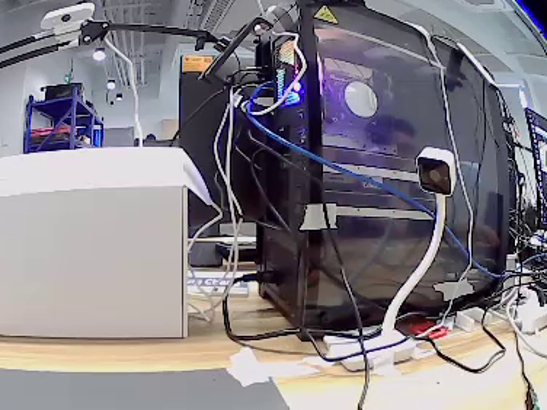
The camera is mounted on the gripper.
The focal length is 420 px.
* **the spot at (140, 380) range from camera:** 0.380 meters
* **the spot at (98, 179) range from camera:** 0.456 meters
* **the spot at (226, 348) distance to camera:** 0.477 meters
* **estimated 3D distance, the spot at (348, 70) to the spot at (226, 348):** 0.390 meters
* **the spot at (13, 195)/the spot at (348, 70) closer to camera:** the spot at (13, 195)
